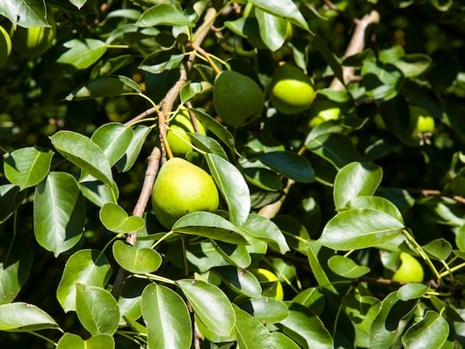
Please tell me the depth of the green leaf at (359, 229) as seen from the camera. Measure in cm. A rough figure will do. 77 centimeters.
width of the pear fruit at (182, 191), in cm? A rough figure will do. 5 centimeters.
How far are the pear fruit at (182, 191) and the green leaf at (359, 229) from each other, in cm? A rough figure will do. 17 centimeters.
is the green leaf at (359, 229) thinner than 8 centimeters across Yes.
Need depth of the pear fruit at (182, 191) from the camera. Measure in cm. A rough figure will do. 71 centimeters.
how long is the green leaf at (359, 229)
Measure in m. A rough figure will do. 0.07 meters.
